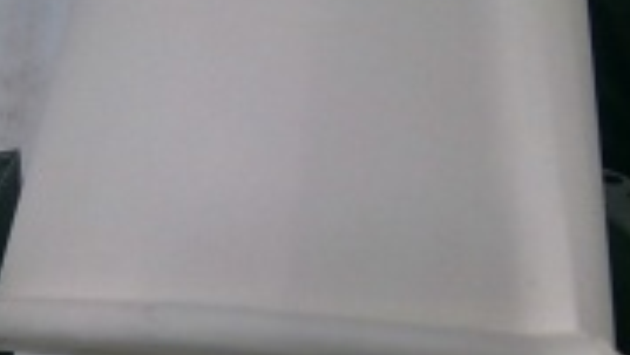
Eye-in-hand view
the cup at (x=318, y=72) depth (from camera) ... 0.087 meters
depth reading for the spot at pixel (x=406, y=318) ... 0.076 meters
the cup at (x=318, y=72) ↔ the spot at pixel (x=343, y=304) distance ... 0.027 meters
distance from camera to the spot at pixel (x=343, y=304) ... 0.076 meters
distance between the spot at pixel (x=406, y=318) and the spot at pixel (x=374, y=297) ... 0.004 meters
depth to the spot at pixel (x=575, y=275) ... 0.077 meters
